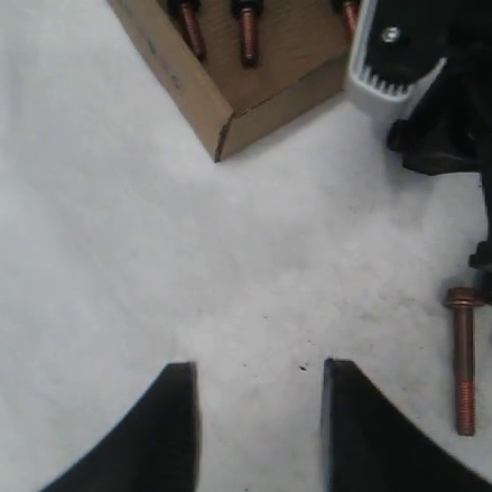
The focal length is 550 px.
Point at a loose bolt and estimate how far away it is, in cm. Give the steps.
Pixel: (462, 359)
Opposite edges: (461, 287), (461, 435)
Span in the image = 435 - 287 = 148 px
Actual span ≈ 7.4 cm
Depth = focal length × actual span / span in the image = 550 × 7.4 / 148 = 27.5 cm
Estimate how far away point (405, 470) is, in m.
0.075
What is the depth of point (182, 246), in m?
0.285
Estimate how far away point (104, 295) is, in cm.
27.2
